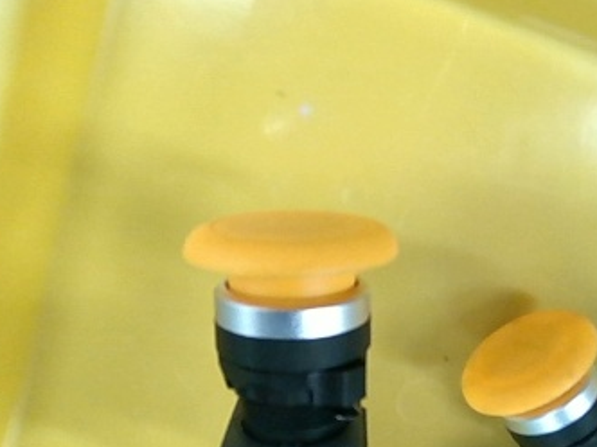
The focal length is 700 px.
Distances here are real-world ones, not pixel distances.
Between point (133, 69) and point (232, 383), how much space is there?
0.094 m

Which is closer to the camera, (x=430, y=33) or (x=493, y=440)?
(x=430, y=33)

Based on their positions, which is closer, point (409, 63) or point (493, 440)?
point (409, 63)

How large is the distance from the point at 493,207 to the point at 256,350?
3.73 inches

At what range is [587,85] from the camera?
7.23 inches

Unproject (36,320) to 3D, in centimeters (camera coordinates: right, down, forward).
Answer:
(-7.3, 2.7, 19.8)

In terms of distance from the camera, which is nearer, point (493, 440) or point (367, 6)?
point (367, 6)

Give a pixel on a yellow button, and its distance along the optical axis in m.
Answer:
(290, 307), 0.121 m

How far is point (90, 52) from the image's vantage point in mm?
182

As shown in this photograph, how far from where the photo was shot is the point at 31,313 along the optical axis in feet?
0.645

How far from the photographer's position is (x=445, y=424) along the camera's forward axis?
0.673 feet

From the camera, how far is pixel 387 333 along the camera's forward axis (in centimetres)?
19.9

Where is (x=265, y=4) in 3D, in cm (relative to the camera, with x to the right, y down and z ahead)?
(-0.8, -5.5, 18.2)

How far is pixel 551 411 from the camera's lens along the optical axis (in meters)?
0.169

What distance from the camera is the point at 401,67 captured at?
0.185 meters

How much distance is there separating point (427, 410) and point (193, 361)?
0.071 meters

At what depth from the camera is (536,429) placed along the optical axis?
0.172 meters

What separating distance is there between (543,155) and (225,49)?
89 millimetres
